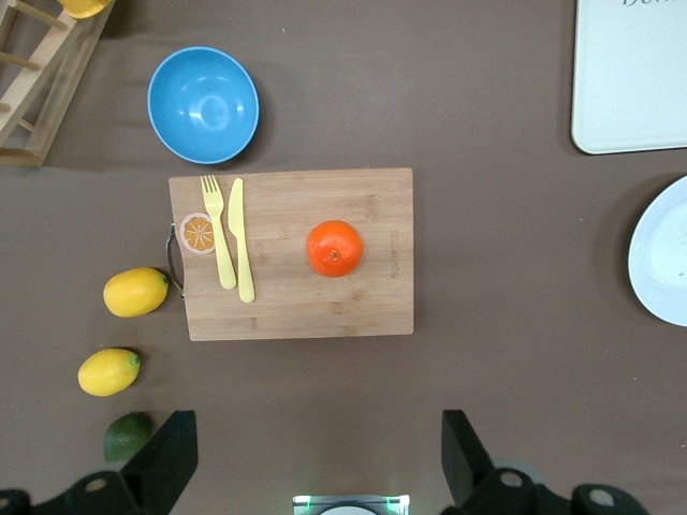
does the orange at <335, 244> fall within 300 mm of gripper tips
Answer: nope
